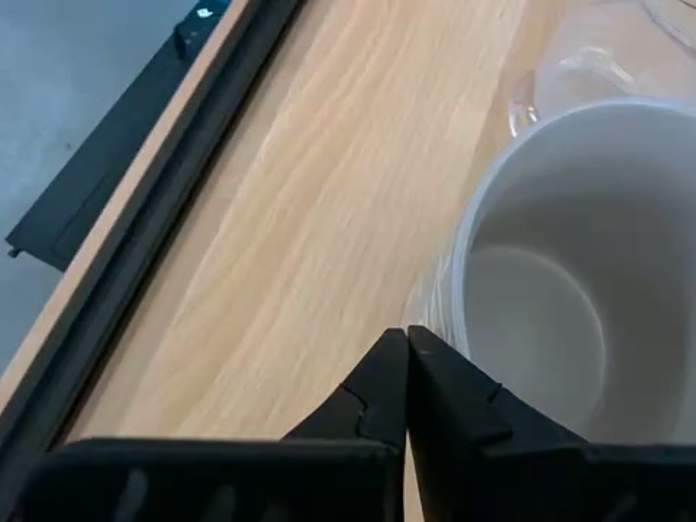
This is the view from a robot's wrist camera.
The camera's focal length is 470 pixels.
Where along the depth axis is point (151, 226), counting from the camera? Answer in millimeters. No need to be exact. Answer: About 214 mm.
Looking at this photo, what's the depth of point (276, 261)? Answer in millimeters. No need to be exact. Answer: Looks like 188 mm.
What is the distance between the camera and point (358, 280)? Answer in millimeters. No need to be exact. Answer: 189 mm or so.
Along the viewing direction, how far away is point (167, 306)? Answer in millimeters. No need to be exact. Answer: Approximately 213 mm.
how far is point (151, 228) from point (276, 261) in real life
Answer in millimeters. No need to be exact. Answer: The distance is about 67 mm.
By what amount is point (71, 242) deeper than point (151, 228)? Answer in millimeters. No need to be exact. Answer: By about 375 mm.
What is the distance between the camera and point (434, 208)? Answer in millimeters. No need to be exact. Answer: 201 mm, roughly.
